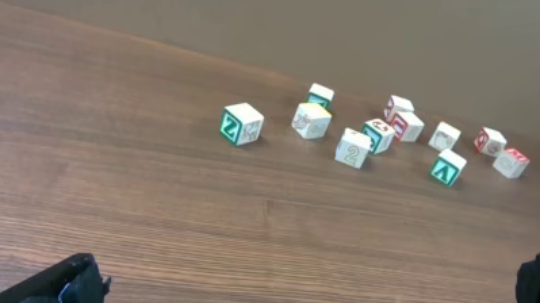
<question>What's the spacing between the jaw tips and the green-marked cube at (x=242, y=119)? Reply in plain English.</question>
<answer>I estimate 35.1 centimeters.</answer>
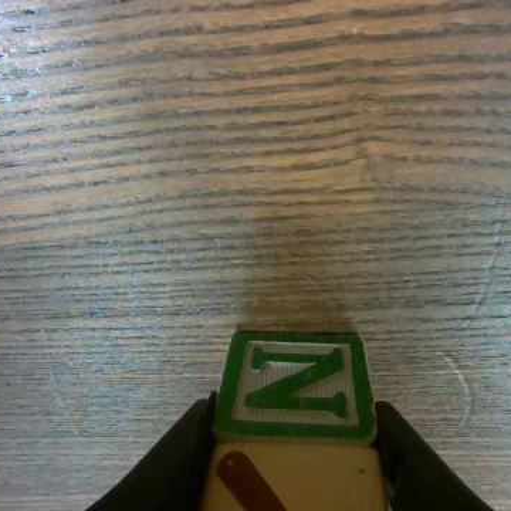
<question>What's the spacing between the jaw tips and the green-marked cube at (x=294, y=398)? Reply in plain English.</question>
<answer>I estimate 1.3 centimeters.</answer>
